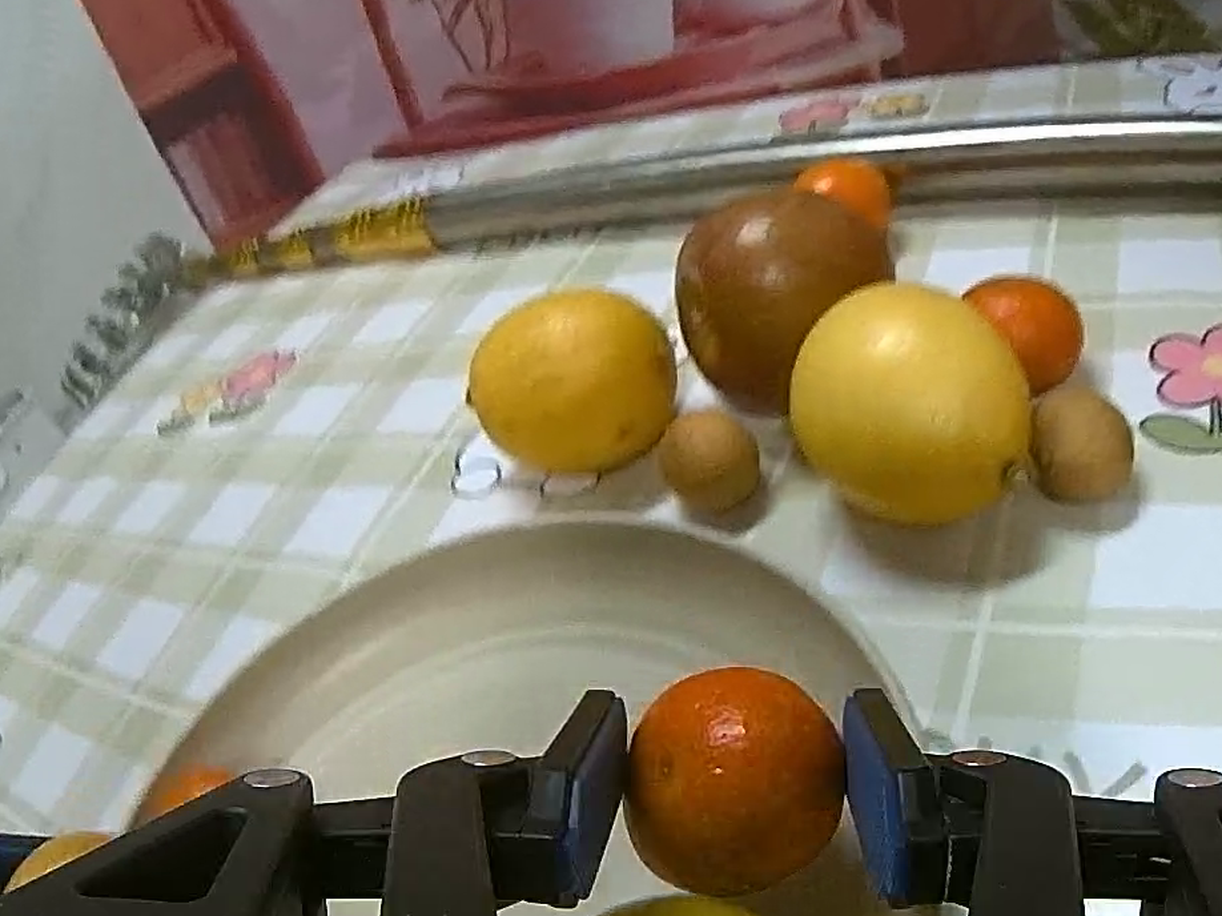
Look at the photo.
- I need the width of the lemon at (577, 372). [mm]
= 61
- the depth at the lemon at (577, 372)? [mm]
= 275
